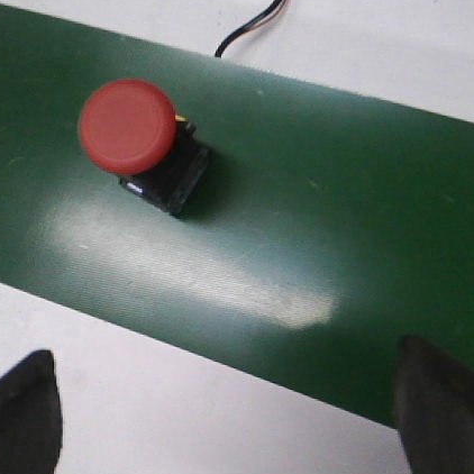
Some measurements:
(1) Where in the image do you see a can, and how far from the camera (in m)?
Solution: not in this picture
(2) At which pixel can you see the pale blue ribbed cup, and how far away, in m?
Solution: not found
(3) Where in the image can you see the red button?
Solution: [136, 137]
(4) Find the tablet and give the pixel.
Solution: no tablet visible
